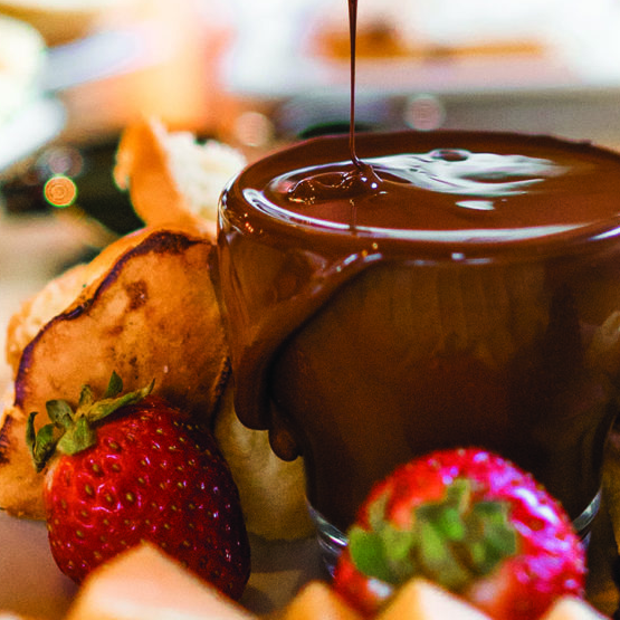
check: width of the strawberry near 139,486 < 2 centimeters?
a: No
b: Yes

a

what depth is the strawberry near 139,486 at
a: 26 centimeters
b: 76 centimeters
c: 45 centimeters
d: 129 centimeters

a

